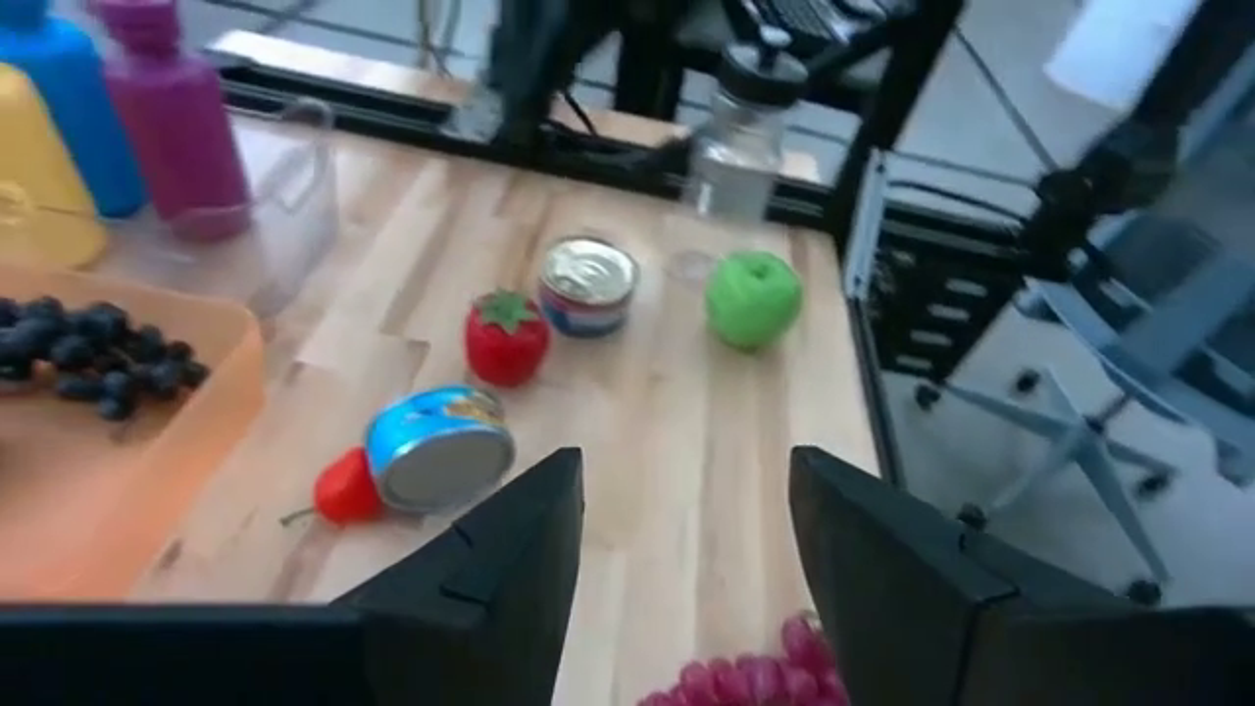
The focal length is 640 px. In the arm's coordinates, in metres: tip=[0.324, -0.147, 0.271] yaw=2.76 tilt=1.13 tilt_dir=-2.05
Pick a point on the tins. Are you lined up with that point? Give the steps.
Tins: pixel (442, 455)
Going straight down, the gripper lands: below the image
Error right in the image ≈ -0.077 m
Error up in the image ≈ 0.148 m
Image right, in the arm's axes = (cos(yaw), sin(yaw)) = (cos(2.76), sin(2.76)) = (-0.928, 0.372)
Image up, in the arm's axes = (-sin(yaw), cos(yaw)) = (-0.372, -0.928)
Move = error right * image right + error up * image up = -0.077 * (-0.928, 0.372) + 0.148 * (-0.372, -0.928) = (0.016, -0.166) m
Target = tip + move = (0.324, -0.147) + (0.016, -0.166) = (0.340, -0.313) m
Distance to move = sqrt(0.016^2 + (-0.166)^2) = 0.167 m
Lined up (within 0.02 m)? 0.167 >= 0.02, so no
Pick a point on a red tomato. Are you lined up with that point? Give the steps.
Red tomato: pixel (506, 336)
Going straight down, the gripper lands: below the image
Error right in the image ≈ -0.055 m
Error up in the image ≈ 0.258 m
Image right, in the arm's axes = (cos(yaw), sin(yaw)) = (cos(2.76), sin(2.76)) = (-0.928, 0.372)
Image up, in the arm's axes = (-sin(yaw), cos(yaw)) = (-0.372, -0.928)
Move = error right * image right + error up * image up = -0.055 * (-0.928, 0.372) + 0.258 * (-0.372, -0.928) = (-0.045, -0.260) m
Target = tip + move = (0.324, -0.147) + (-0.045, -0.260) = (0.279, -0.407) m
Distance to move = sqrt((-0.045)^2 + (-0.260)^2) = 0.264 m
Lined up (within 0.02 m)? 0.264 >= 0.02, so no
